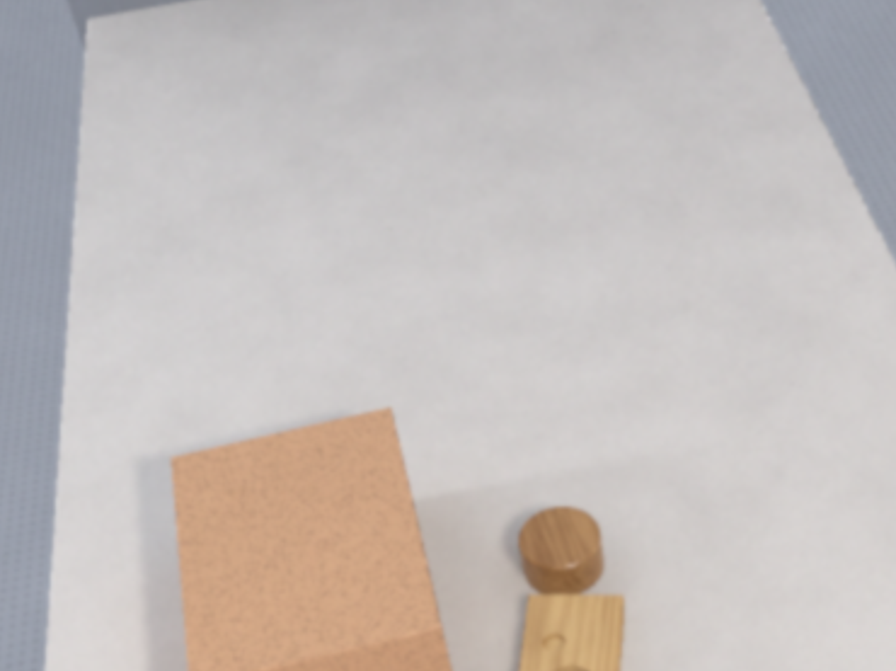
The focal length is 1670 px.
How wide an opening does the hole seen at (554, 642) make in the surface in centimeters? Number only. 1.2
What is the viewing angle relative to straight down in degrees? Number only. 49
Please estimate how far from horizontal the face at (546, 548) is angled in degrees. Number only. 0
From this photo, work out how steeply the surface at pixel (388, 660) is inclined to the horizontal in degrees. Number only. 90
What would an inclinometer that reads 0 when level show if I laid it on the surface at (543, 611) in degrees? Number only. 0
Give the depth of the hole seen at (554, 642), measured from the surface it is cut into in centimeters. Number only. 0.4
